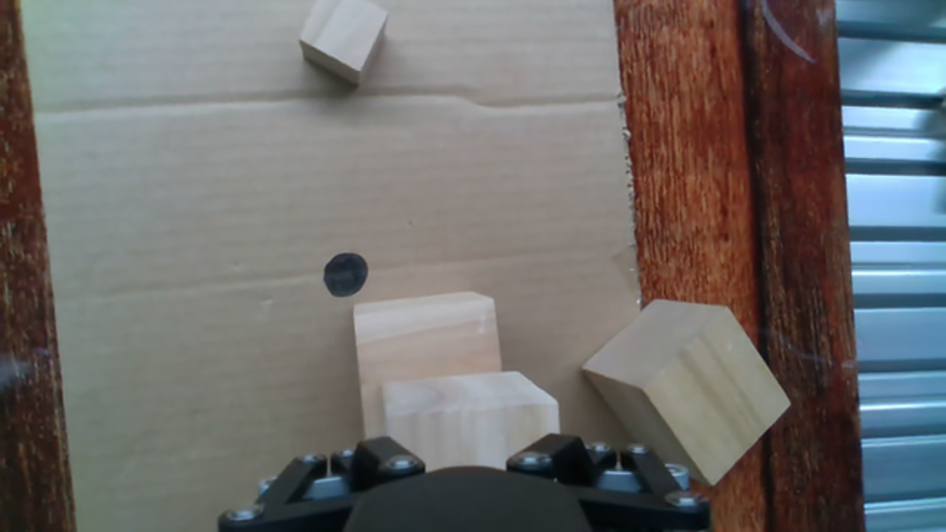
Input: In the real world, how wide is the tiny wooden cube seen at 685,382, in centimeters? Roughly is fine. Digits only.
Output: 8
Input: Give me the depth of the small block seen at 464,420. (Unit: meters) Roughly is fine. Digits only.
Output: 0.22
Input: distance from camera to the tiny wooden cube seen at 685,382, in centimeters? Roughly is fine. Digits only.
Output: 31
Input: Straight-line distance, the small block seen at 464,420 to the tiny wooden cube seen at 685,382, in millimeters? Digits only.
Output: 128
